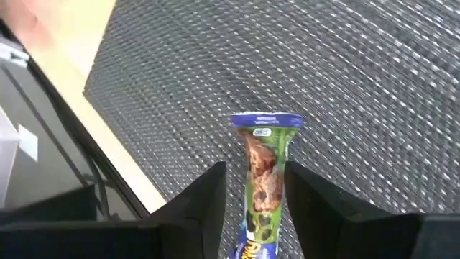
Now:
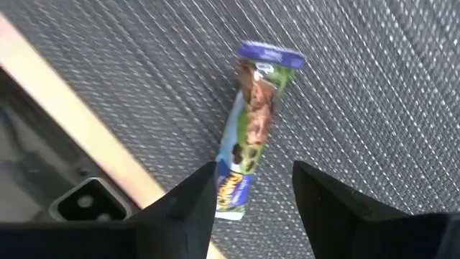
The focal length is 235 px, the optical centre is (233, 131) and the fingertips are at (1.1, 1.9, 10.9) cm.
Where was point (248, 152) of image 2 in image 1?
[258, 219]
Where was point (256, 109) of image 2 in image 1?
[258, 176]
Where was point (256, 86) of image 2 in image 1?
[253, 152]
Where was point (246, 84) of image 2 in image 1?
[247, 153]
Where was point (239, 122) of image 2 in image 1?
[247, 191]
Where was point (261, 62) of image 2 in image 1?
[258, 128]
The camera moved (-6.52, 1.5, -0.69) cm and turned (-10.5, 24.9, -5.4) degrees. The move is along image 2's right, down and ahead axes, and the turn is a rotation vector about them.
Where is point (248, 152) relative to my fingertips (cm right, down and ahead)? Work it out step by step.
Same point in image 1: (258, 219)
Lens distortion: small
With the camera's turn undone = (258, 219) rotated by (10.5, -24.9, 5.4) degrees = (147, 173)
Disparity in x = 147 - 248 = -101 px
Pixels from centre = 147 - 233 = -86 px
Depth = (focal length * move right - pixels from centre * move ahead) / disparity = (235 * (-6.52) - (-86) * (-0.69)) / (-101) = (-1532.2 - 59.34) / (-101) = -1591.54 / (-101) = 15.8 cm
Right of the camera = (x - centre x) * depth / focal length = (248 - 233) * 15.8 / 235 = 1.0 cm
Down from the camera = (y - centre y) * depth / focal length = (152 - 131) * 15.8 / 235 = 1.4 cm
Offset = (right, down, depth) - fingertips = (1.0, 1.4, 15.8) - (1.1, 1.9, 10.9) = (-0.1, -0.5, 4.9) cm
Between the fingers? no
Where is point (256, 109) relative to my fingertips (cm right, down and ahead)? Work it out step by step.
Same point in image 1: (258, 176)
Lens distortion: small
With the camera's turn undone = (258, 176) rotated by (10.5, -24.9, 5.4) degrees = (151, 130)
Disparity in x = 151 - 256 = -105 px
Pixels from centre = 151 - 233 = -82 px
Depth = (focal length * move right - pixels from centre * move ahead) / disparity = (235 * (-6.52) - (-82) * (-0.69)) / (-105) = (-1532.2 - 56.58) / (-105) = -1588.78 / (-105) = 15.1 cm
Right of the camera = (x - centre x) * depth / focal length = (256 - 233) * 15.1 / 235 = 1.5 cm
Down from the camera = (y - centre y) * depth / focal length = (109 - 131) * 15.1 / 235 = -1.4 cm
Offset = (right, down, depth) - fingertips = (1.5, -1.4, 15.1) - (1.1, 1.9, 10.9) = (0.4, -3.3, 4.2) cm
Between the fingers? no
